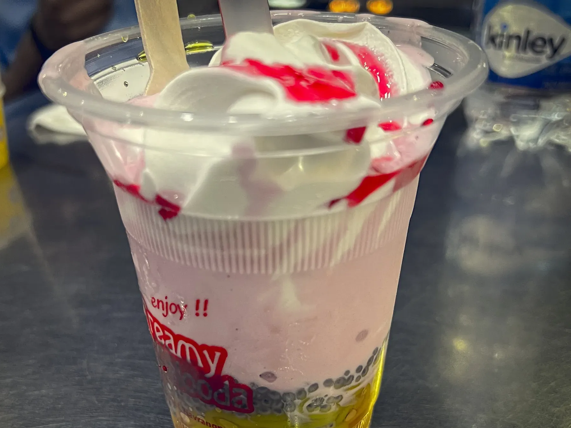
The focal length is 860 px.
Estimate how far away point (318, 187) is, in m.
0.178
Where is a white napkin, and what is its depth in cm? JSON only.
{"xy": [54, 126], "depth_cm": 47.3}
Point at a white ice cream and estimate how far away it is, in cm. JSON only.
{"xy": [283, 93], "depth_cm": 17.8}
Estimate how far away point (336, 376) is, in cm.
20.8
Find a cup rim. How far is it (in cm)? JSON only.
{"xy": [259, 122], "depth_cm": 16.6}
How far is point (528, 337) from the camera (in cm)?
28.2
